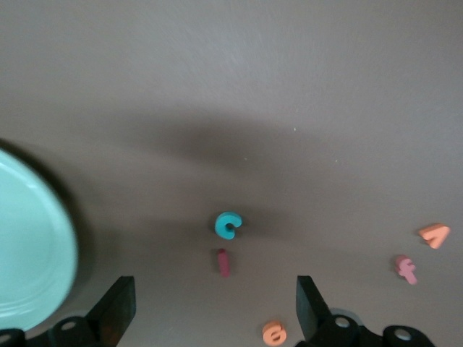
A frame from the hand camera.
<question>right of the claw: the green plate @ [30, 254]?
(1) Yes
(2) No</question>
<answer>(2)</answer>
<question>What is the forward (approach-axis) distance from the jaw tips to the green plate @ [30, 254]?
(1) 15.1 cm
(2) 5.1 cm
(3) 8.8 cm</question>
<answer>(3)</answer>
